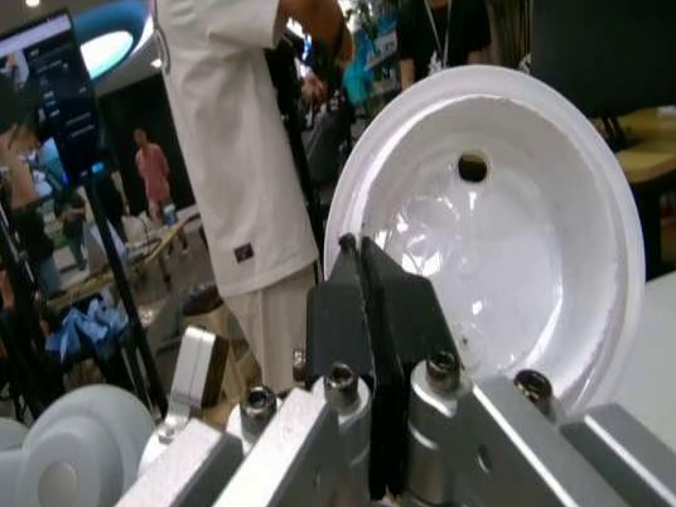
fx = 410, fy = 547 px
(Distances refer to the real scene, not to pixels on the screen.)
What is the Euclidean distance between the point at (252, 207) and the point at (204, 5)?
approx. 0.342 meters
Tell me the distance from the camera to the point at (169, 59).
approx. 0.923 meters
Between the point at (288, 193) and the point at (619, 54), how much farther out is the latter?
approx. 0.198 meters
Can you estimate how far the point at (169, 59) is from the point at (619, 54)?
approx. 1.217 meters
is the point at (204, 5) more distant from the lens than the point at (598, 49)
no
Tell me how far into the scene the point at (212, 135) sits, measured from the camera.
approx. 0.942 meters
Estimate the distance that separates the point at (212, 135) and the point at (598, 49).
approx. 1.154 meters
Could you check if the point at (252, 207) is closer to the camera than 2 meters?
yes
